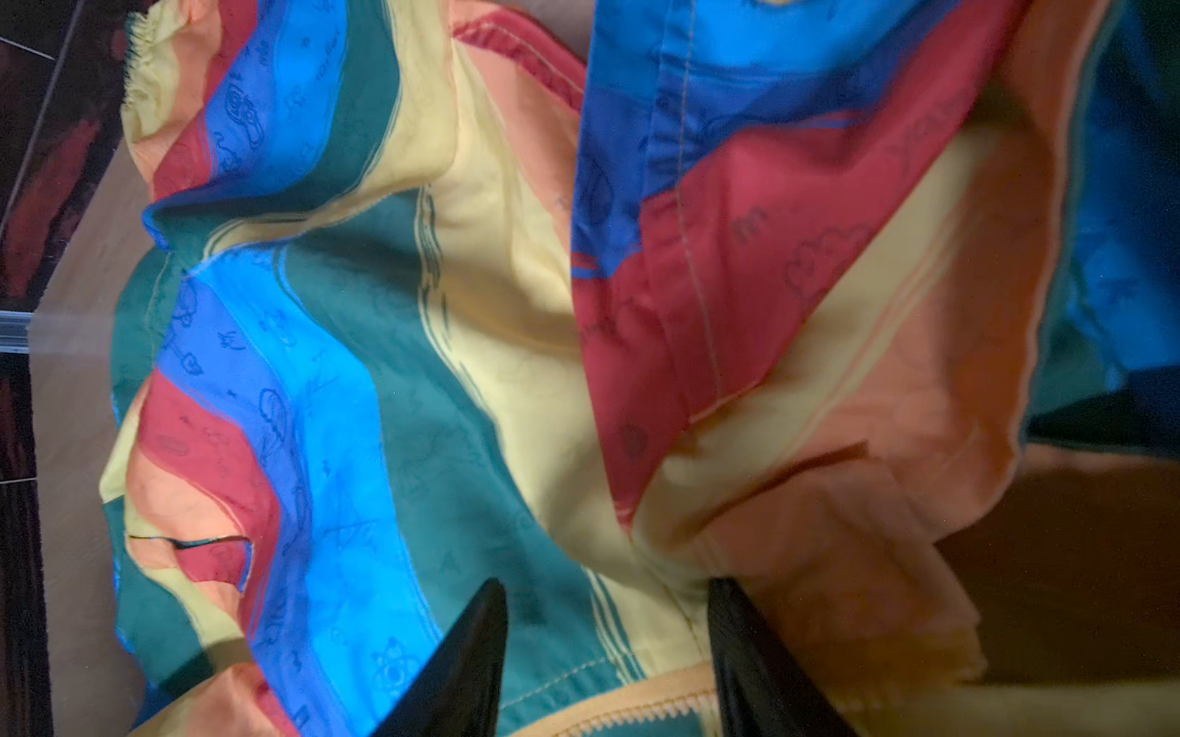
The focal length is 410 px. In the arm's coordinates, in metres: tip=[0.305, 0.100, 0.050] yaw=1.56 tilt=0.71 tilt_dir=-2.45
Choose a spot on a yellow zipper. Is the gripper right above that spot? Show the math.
Yellow zipper: pixel (682, 692)
Where the gripper would land: (611, 586)
Error right in the image: about 0.015 m
Error up in the image: about -0.023 m
Image right, in the arm's axes = (cos(yaw), sin(yaw)) = (cos(1.56), sin(1.56)) = (0.011, 1.000)
Image up, in the arm's axes = (-sin(yaw), cos(yaw)) = (-1.000, 0.011)
Move = error right * image right + error up * image up = 0.015 * (0.011, 1.000) + (-0.023) * (-1.000, 0.011) = (0.023, 0.015) m
New position = tip + move = (0.305, 0.100) + (0.023, 0.015) = (0.328, 0.115) m
Length of the move = sqrt(0.023^2 + 0.015^2) = 0.027 m
Lined up (within 0.02 m)? 0.027 >= 0.02, so no
